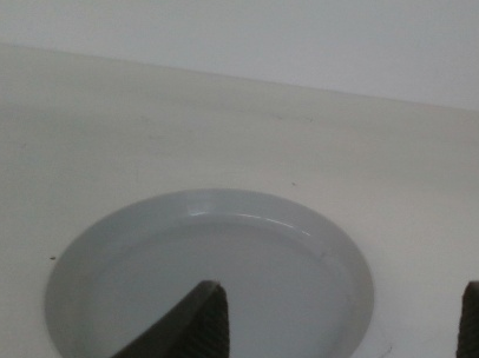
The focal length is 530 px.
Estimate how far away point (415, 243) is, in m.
0.403
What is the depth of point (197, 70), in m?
0.628
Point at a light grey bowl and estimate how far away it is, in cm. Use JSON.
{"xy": [242, 238], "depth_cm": 37.5}
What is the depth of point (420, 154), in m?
0.525
